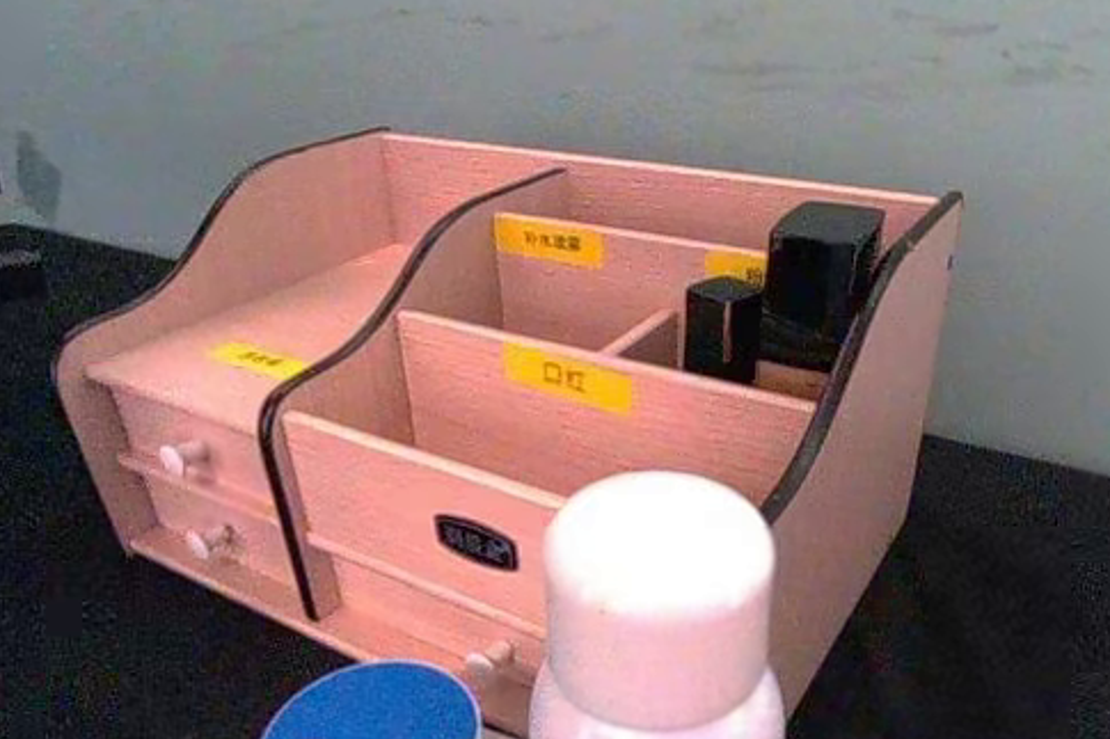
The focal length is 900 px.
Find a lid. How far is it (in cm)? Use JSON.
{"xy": [660, 559], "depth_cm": 12.5}
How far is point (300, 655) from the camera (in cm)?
32.3
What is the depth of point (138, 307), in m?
0.35
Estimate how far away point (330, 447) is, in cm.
28.1
